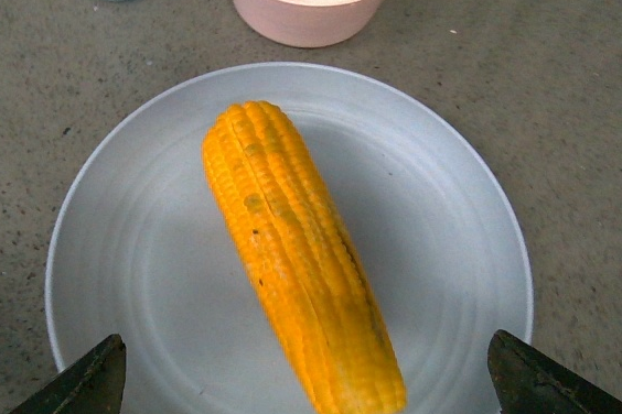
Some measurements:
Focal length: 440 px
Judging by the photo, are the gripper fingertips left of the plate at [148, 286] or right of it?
right
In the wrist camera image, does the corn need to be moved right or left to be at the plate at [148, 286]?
left
